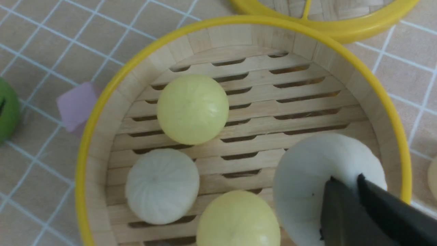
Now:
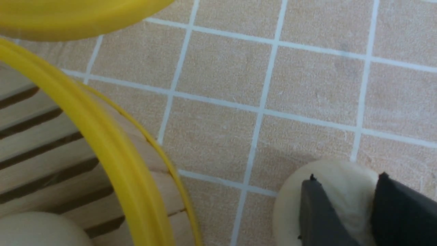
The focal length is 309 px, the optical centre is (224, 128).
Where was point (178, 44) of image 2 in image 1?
[373, 60]
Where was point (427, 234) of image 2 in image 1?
on the gripper
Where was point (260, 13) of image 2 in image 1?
[426, 53]
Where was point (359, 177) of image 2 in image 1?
out of view
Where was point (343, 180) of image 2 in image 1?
out of view
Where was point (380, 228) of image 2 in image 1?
on the gripper
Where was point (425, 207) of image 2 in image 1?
on the gripper
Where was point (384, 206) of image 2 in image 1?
on the gripper
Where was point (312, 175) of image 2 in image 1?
out of view
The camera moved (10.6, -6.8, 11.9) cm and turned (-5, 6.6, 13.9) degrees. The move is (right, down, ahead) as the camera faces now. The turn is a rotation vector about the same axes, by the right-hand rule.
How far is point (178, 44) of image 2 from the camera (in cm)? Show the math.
Same point in image 1: (373, 60)
Lens distortion: small
With the camera's turn undone = (373, 60) rotated by (5, -6.6, -13.9) degrees = (312, 6)
Parallax in x = 312 − 178 = 134 px
Pixels from centre = 312 − 224 = 88 px
Depth = (focal length × move right − pixels from centre × move ahead) / parallax = (309 × 10.6 − 88 × 11.9) / 134 = (3275.4 − 1047.2) / 134 = 2228.2 / 134 = 16.6 cm
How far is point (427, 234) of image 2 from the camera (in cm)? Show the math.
Same point in image 1: it moves with the camera, so can't triangulate
Estimated depth ≈ 8.0 cm
